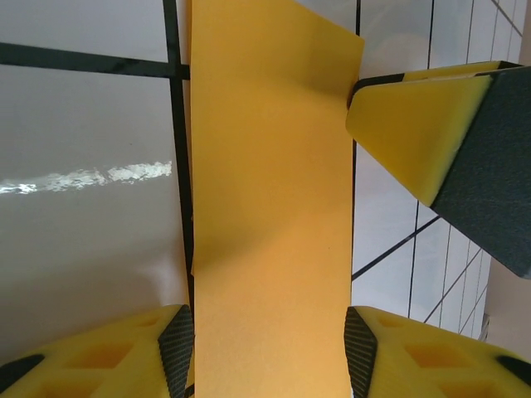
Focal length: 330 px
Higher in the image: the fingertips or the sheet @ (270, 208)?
The sheet @ (270, 208).

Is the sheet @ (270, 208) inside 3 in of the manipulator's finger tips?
Yes.

